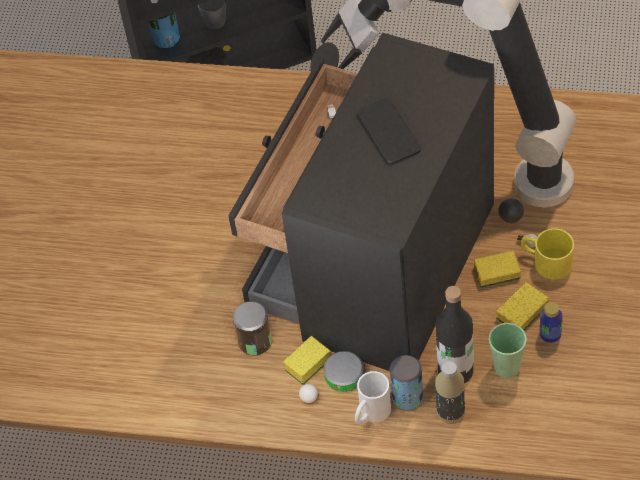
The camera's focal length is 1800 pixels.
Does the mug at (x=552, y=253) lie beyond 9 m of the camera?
no

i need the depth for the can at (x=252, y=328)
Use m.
3.80 m

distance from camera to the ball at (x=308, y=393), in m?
3.78 m

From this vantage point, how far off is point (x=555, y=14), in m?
5.44 m

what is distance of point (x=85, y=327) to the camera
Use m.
3.96 m

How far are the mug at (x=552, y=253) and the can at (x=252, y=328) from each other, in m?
0.70 m

